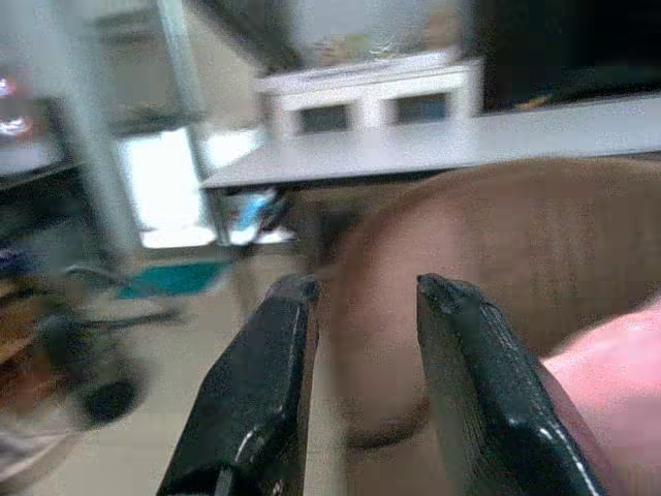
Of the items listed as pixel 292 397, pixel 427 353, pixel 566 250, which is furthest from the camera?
pixel 566 250

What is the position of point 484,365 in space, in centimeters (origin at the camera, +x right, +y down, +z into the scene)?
(2.3, 1.8, 6.4)

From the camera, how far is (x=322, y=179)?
2.946 ft

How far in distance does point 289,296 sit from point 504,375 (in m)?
0.041

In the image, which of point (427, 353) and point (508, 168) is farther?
point (508, 168)

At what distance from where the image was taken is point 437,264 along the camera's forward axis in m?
0.727

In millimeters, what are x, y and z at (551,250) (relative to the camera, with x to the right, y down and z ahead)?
(379, 2, 725)

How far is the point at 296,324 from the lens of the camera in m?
0.072

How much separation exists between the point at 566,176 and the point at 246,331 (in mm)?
820

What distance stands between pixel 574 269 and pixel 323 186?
0.508m

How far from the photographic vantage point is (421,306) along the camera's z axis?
0.099 m

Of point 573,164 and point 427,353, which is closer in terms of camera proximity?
point 427,353

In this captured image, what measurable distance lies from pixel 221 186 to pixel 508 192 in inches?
23.48

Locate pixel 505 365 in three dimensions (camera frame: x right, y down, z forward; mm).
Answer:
(26, 18, 63)

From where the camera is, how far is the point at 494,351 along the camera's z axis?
6.6 centimetres

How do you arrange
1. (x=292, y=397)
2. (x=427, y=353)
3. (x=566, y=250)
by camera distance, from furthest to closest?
(x=566, y=250)
(x=427, y=353)
(x=292, y=397)

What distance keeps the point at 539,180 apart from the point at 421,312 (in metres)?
0.762

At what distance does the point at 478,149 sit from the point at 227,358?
95.7cm

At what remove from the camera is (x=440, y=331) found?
0.081m

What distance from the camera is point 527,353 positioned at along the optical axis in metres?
0.066

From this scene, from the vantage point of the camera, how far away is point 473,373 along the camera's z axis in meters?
0.065

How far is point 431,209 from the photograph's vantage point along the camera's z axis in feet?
2.486
